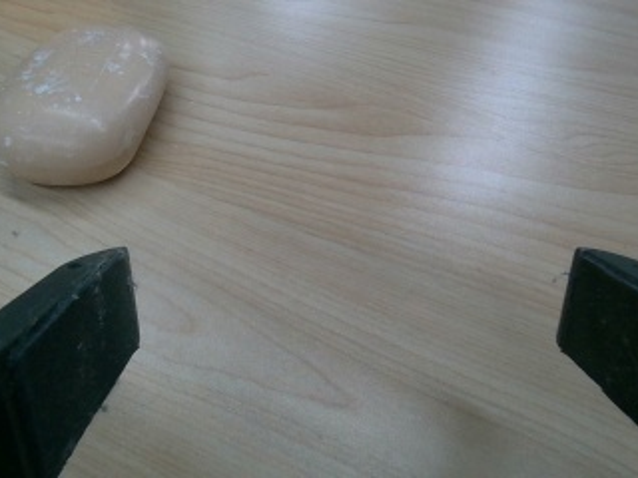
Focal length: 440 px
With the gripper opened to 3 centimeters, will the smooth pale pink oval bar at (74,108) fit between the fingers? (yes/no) No
